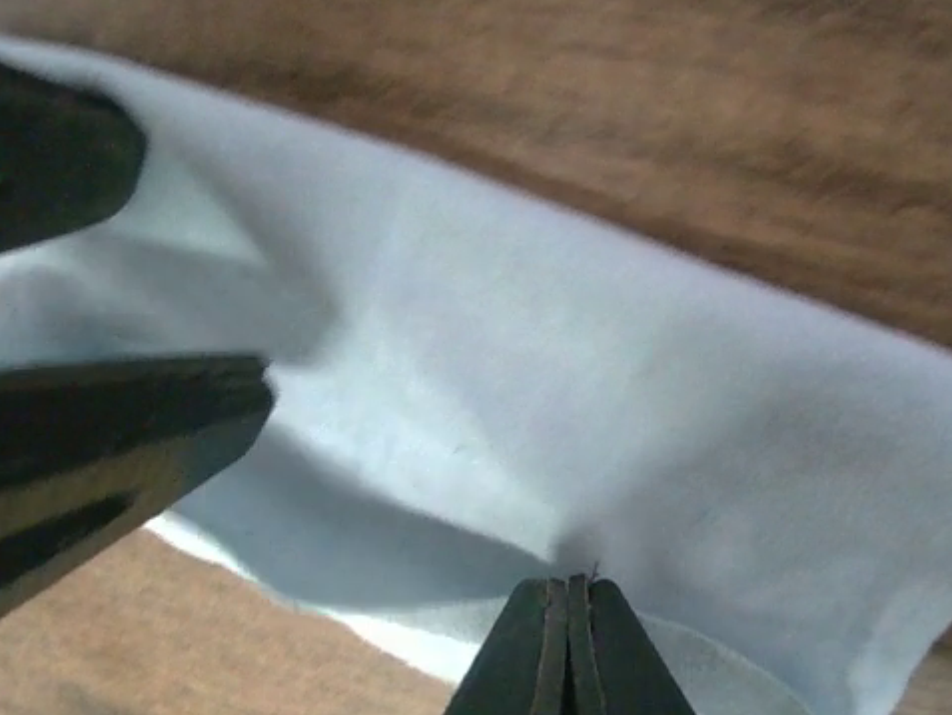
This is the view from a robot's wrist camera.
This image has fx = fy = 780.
In the wrist view, how should the gripper be shifted to sit in line with the cloth seen at (x=527, y=392)? I need it in cm. Answer in a sentence.
=> Move the gripper 0.5 centimetres left and 2.9 centimetres up.
tcp to the cloth seen at (x=527, y=392) along the approach axis, how far
I need it in cm. Tell me briefly.
=> Around 0.7 centimetres forward.
